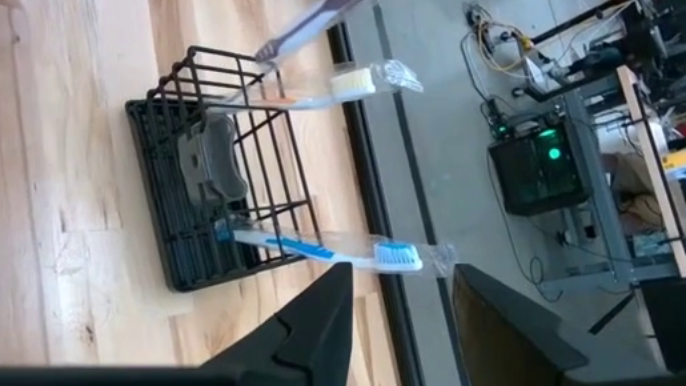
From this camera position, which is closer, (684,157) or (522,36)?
(684,157)

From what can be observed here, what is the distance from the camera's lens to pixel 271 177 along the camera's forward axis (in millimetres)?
436

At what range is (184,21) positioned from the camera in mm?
414

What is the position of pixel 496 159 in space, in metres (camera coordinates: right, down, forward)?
(1.035, -0.228, 2.888)

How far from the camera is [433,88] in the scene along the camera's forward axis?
256.4 cm

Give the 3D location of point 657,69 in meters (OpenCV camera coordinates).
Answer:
(2.099, -0.822, 2.806)

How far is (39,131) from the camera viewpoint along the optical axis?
30.7 cm

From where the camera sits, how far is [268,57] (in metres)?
0.292

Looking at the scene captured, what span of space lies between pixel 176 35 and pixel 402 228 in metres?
1.678

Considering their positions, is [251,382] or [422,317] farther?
[422,317]

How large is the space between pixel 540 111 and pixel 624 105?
0.510 metres

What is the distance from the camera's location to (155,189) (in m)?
0.337

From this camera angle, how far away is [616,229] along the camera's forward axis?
263.8cm

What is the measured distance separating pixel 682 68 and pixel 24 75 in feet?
12.078

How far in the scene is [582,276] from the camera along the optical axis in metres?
2.998

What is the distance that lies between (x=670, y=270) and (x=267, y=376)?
10.698ft

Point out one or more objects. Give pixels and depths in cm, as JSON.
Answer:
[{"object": "blue-handled wrapped brush", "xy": [329, 248], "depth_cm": 29.8}]

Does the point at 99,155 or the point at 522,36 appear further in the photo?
the point at 522,36
